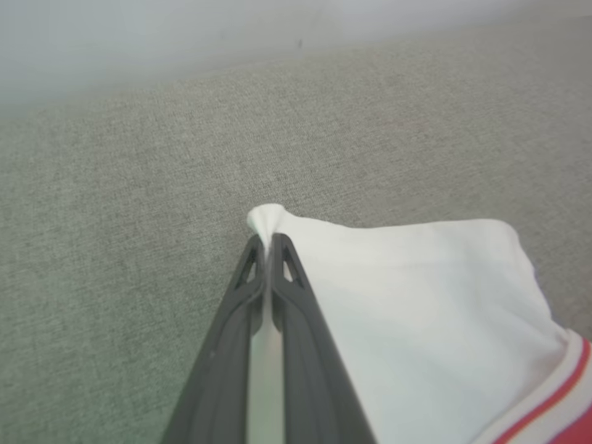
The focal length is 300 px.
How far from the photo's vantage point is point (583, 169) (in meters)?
0.218

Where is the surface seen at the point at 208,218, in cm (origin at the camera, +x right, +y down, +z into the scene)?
(-3.8, -0.2, 12.7)

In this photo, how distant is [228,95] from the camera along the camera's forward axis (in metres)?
0.173

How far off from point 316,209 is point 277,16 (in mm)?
255

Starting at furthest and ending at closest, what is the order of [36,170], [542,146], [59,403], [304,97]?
[542,146], [304,97], [36,170], [59,403]

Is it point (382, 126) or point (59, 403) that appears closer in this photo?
point (59, 403)

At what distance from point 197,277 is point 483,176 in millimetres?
177

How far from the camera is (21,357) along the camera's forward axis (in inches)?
3.43

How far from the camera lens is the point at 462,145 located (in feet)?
0.663

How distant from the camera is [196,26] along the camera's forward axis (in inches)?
10.59

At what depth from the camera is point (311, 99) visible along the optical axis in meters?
0.183

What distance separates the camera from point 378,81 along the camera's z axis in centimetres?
20.9

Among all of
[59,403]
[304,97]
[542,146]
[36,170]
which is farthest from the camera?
[542,146]

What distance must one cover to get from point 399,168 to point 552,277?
97mm

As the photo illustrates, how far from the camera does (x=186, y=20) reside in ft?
0.852

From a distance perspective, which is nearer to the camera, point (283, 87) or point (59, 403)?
point (59, 403)

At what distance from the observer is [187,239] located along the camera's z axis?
0.396 feet

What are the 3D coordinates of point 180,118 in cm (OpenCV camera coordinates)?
(-6.3, -5.7, 15.7)

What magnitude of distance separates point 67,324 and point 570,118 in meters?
0.360

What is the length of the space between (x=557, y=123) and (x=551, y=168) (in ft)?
0.200

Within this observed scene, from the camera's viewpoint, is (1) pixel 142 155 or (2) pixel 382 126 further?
(2) pixel 382 126

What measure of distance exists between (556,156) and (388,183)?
5.51 inches

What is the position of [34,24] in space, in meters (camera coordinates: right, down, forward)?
(-0.200, -0.153, 0.203)
